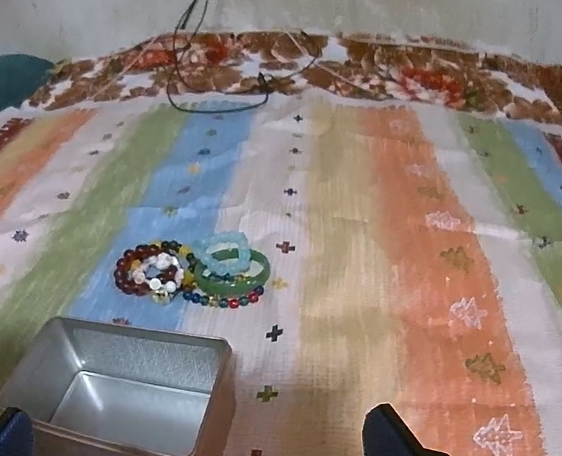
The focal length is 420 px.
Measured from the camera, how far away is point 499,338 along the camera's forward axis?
0.339 metres

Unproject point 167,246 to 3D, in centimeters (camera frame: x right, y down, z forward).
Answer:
(-12.2, 1.9, 43.7)

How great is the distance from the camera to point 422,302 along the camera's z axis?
1.226 feet

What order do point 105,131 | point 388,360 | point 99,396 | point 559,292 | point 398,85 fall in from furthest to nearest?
point 398,85
point 105,131
point 559,292
point 388,360
point 99,396

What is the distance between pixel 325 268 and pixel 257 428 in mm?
178

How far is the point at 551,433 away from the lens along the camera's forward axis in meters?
0.253

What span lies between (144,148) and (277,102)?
279 millimetres

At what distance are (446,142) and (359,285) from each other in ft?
1.333

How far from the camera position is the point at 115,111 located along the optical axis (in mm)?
789

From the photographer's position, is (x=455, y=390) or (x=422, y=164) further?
(x=422, y=164)

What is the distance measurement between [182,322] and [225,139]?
1.223 ft

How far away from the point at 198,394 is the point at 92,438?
10.6 centimetres

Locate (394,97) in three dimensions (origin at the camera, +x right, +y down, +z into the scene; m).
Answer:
(0.241, -0.274, 0.814)

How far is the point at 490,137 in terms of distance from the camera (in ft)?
2.270

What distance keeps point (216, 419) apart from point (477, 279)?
0.308 m

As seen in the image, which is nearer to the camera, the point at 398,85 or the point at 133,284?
the point at 133,284

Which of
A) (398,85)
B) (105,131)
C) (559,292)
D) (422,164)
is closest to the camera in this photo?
(559,292)

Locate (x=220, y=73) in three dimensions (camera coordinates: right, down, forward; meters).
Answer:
(-0.126, -0.364, 0.917)

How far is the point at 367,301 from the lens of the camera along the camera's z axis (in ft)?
1.222

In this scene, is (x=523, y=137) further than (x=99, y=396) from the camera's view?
Yes

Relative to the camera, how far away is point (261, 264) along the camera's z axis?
1.341ft

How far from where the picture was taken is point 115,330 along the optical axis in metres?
0.266

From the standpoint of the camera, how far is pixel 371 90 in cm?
83.6
